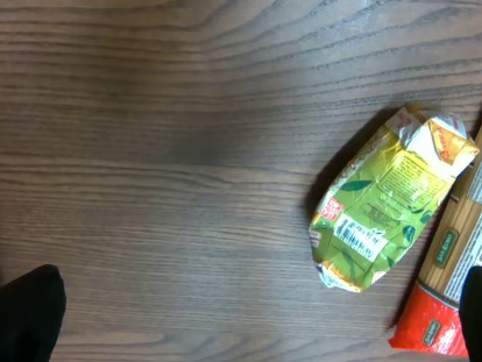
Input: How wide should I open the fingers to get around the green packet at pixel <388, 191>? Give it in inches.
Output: 2.6 in
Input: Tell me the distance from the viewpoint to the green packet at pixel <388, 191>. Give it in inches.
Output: 9.6 in
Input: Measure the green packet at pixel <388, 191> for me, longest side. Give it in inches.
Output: 5.4 in
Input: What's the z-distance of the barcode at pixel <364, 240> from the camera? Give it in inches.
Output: 10.3 in
